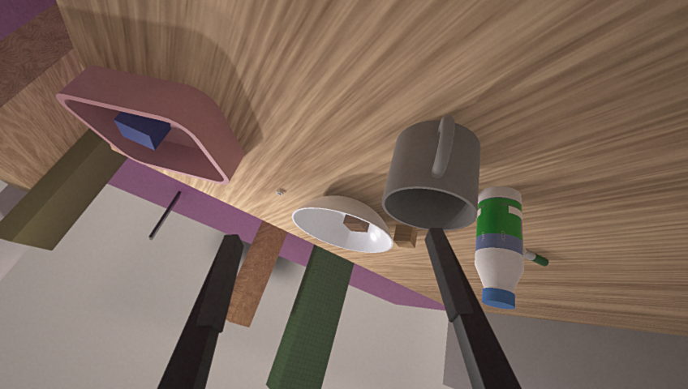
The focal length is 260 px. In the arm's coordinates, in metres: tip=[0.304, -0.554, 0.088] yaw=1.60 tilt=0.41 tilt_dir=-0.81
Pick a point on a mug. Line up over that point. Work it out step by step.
Mug: at (421, 175)
Where the gripper would land: (396, 40)
Gap right in the image ≈ 0.049 m
Gap up in the image ≈ -0.070 m
Image right, in the arm's axes = (cos(yaw), sin(yaw)) = (cos(1.60), sin(1.60)) = (-0.029, 1.000)
Image up, in the arm's axes = (-sin(yaw), cos(yaw)) = (-1.000, -0.029)
Move = gap right · image right + gap up · image up = 0.049 · (-0.029, 1.000) + (-0.070) · (-1.000, -0.029) = (0.069, 0.051) m
Goal = tip + move = (0.304, -0.554) + (0.069, 0.051) = (0.373, -0.503) m
Distance to move = √(0.069² + 0.051²) = 0.086 m
Lined up before the move (within 0.02 m)? 0.086 ≥ 0.02, so no
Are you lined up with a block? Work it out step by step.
Block: at (355, 224)
Where the gripper would land: (396, 40)
Gap right in the image ≈ -0.004 m
Gap up in the image ≈ -0.293 m
Image right, in the arm's axes = (cos(yaw), sin(yaw)) = (cos(1.60), sin(1.60)) = (-0.029, 1.000)
Image up, in the arm's axes = (-sin(yaw), cos(yaw)) = (-1.000, -0.029)
Move = gap right · image right + gap up · image up = -0.004 · (-0.029, 1.000) + (-0.293) · (-1.000, -0.029) = (0.293, 0.004) m
Goal = tip + move = (0.304, -0.554) + (0.293, 0.004) = (0.597, -0.550) m
Distance to move = √(0.293² + 0.004²) = 0.293 m
Lined up (within 0.02 m)? 0.293 ≥ 0.02, so no
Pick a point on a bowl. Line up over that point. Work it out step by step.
Bowl: at (334, 227)
Where the gripper would land: (396, 40)
Gap right in the image ≈ -0.047 m
Gap up in the image ≈ -0.387 m
Image right, in the arm's axes = (cos(yaw), sin(yaw)) = (cos(1.60), sin(1.60)) = (-0.029, 1.000)
Image up, in the arm's axes = (-sin(yaw), cos(yaw)) = (-1.000, -0.029)
Move = gap right · image right + gap up · image up = -0.047 · (-0.029, 1.000) + (-0.387) · (-1.000, -0.029) = (0.388, -0.036) m
Goal = tip + move = (0.304, -0.554) + (0.388, -0.036) = (0.692, -0.590) m
Distance to move = √(0.388² + (-0.036)²) = 0.390 m
Lined up before the move (within 0.02 m)? 0.390 ≥ 0.02, so no
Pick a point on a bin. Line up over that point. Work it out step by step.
Bin: at (162, 106)
Where the gripper would land: (396, 40)
Gap right in the image ≈ -0.239 m
Gap up in the image ≈ -0.096 m
Image right, in the arm's axes = (cos(yaw), sin(yaw)) = (cos(1.60), sin(1.60)) = (-0.029, 1.000)
Image up, in the arm's axes = (-sin(yaw), cos(yaw)) = (-1.000, -0.029)
Move = gap right · image right + gap up · image up = -0.239 · (-0.029, 1.000) + (-0.096) · (-1.000, -0.029) = (0.103, -0.236) m
Goal = tip + move = (0.304, -0.554) + (0.103, -0.236) = (0.407, -0.790) m
Distance to move = √(0.103² + (-0.236)²) = 0.257 m
Lined up before the move (within 0.02 m)? 0.257 ≥ 0.02, so no
